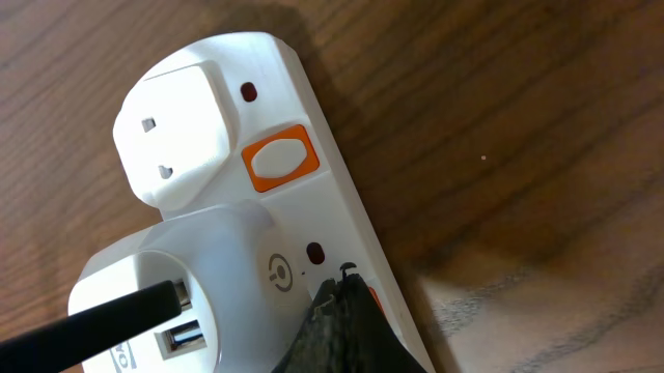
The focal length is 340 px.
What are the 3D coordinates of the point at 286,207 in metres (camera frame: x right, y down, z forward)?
(-0.013, 0.007, 0.104)

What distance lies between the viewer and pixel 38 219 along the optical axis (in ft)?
0.631

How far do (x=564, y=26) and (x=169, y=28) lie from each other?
15.0 centimetres

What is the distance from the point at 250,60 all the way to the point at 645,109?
114 mm

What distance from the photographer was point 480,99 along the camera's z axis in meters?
0.105

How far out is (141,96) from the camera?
0.118m

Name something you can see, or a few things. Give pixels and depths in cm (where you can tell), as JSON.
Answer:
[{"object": "socket", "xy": [281, 208]}, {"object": "empty white plug cover", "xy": [177, 128], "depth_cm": 11.2}, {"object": "orange switch", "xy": [278, 160], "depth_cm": 10.5}]

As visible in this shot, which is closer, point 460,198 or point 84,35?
point 460,198

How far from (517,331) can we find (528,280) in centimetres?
1.7

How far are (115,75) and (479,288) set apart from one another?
7.24 inches

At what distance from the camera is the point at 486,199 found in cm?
10.6

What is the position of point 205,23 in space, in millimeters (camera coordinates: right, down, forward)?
(-52, -68, 141)

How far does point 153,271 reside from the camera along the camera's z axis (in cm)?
7.9

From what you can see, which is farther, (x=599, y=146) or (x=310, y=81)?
(x=310, y=81)

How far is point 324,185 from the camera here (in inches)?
4.11

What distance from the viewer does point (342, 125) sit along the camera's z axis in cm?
12.2

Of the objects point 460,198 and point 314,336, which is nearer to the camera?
point 314,336

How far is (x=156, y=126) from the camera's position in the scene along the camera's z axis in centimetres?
11.6
